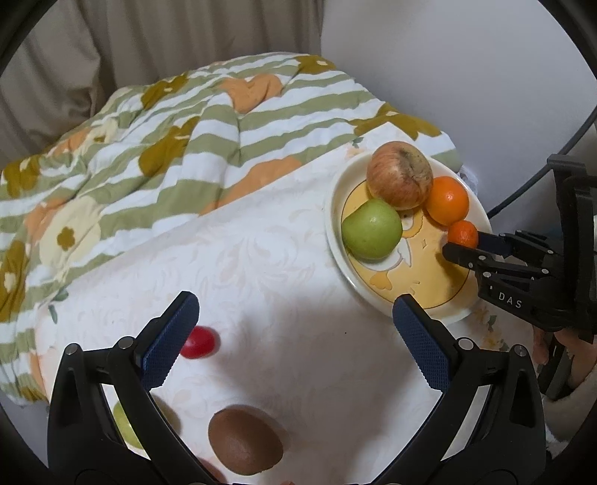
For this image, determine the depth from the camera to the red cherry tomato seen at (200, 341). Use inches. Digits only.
6.2
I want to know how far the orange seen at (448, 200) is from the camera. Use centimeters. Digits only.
19.9
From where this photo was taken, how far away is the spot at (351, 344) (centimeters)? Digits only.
17.7
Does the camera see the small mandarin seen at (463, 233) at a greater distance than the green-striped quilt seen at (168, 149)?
no
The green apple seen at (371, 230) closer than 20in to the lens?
yes
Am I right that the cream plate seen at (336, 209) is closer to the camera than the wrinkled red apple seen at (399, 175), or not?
no
